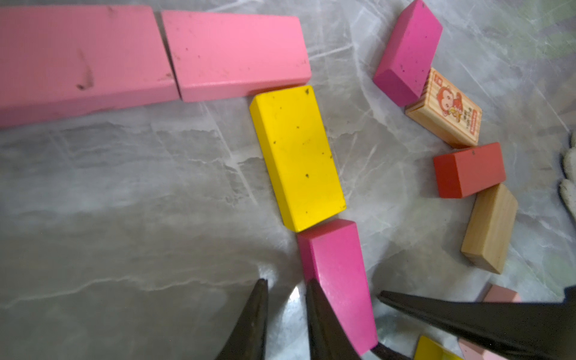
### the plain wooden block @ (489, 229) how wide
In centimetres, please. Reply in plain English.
3.3cm or so.

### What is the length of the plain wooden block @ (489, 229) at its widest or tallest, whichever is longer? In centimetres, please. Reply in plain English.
About 6.4cm.

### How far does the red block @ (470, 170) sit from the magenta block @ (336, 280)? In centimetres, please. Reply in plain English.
Estimated: 12.7cm.

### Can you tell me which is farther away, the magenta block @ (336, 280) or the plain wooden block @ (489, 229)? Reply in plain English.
That would be the plain wooden block.

